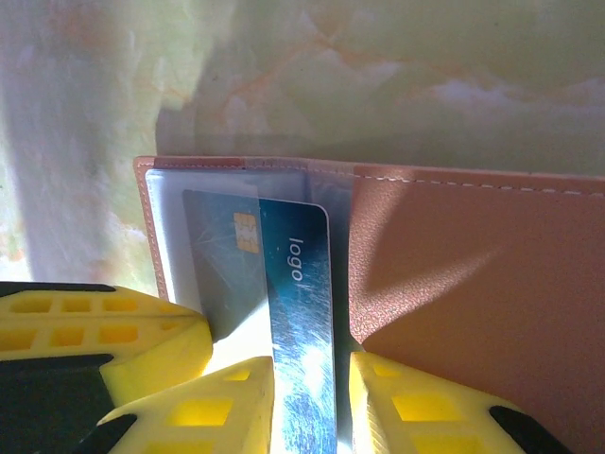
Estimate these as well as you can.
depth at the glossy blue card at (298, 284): 10 cm
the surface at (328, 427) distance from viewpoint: 11 cm
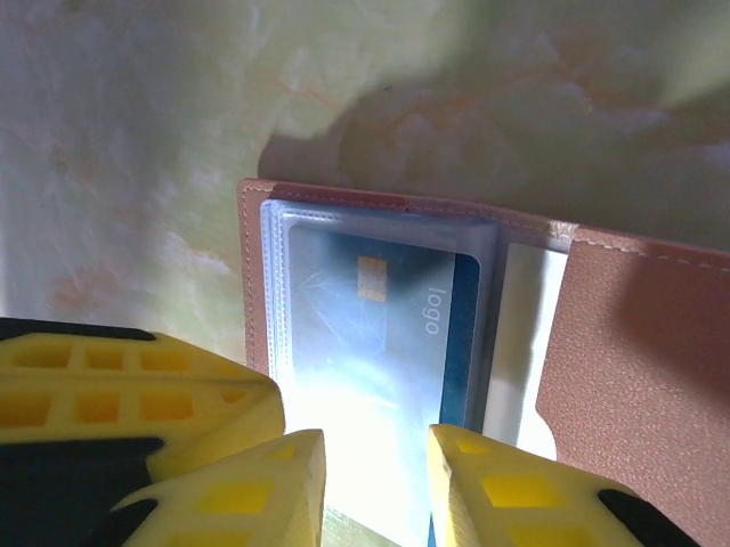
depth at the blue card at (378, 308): 11 cm
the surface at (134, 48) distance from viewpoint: 15 cm
